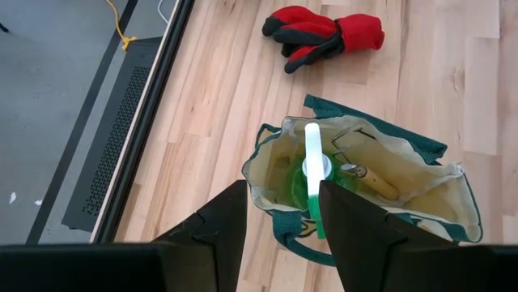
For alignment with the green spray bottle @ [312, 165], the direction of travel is right.
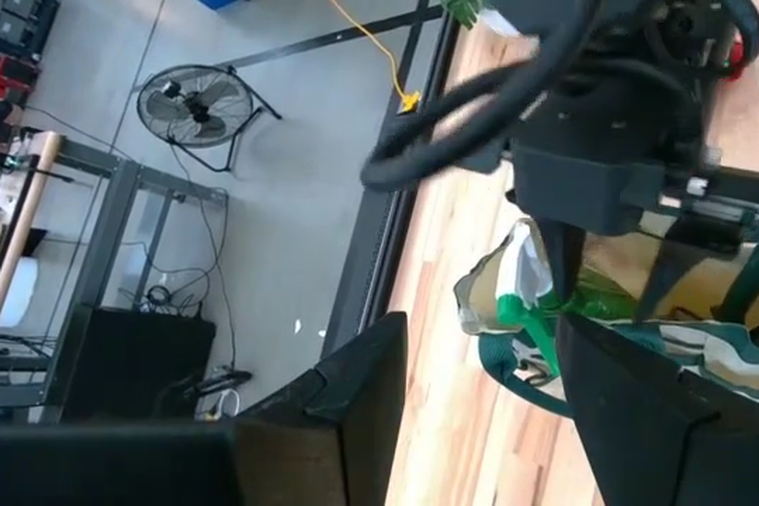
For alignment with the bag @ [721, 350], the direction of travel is right.
